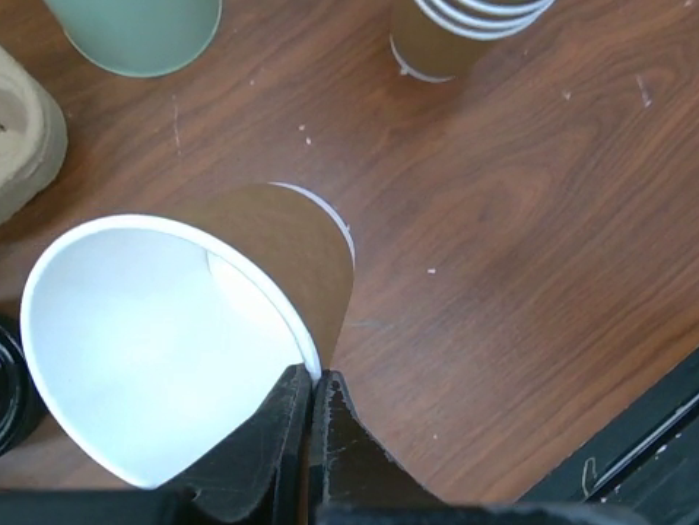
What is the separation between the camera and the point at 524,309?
39.7 cm

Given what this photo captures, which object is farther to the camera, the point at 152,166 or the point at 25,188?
the point at 152,166

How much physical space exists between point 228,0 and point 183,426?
31.5 centimetres

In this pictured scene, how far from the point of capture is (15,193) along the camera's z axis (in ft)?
0.99

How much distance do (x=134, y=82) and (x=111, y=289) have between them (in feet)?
0.84

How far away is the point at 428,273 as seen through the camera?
390 mm

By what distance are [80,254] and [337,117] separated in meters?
0.27

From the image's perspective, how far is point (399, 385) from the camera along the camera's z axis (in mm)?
380

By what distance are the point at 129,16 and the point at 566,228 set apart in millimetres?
310

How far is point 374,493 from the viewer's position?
0.07 meters

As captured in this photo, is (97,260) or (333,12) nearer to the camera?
(97,260)

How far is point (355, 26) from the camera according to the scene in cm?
40.0

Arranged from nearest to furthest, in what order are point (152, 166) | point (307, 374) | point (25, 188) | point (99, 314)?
point (307, 374) → point (99, 314) → point (25, 188) → point (152, 166)

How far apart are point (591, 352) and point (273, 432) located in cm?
35.8

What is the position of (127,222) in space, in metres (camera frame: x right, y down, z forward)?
(-0.053, -0.009, 0.135)

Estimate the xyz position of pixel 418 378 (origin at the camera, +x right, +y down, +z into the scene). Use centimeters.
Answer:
(4.6, 7.8, 38.2)

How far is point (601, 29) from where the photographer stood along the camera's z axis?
1.399 feet

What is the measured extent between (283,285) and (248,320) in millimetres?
68

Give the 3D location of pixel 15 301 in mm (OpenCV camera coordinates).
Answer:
(-210, 24, 352)

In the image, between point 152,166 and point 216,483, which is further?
point 152,166

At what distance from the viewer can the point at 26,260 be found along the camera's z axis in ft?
1.17

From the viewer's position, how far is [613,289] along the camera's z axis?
1.339 ft

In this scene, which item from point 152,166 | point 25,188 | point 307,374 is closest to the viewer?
point 307,374
